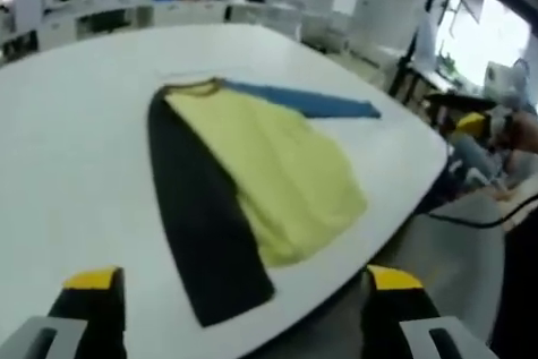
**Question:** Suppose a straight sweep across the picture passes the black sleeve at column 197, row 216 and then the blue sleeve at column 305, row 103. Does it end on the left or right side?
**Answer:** right

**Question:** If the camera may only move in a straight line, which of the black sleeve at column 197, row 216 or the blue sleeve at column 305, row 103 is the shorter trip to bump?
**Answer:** the black sleeve

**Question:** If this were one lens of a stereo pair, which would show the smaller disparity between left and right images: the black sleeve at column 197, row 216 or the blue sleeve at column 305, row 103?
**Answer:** the blue sleeve

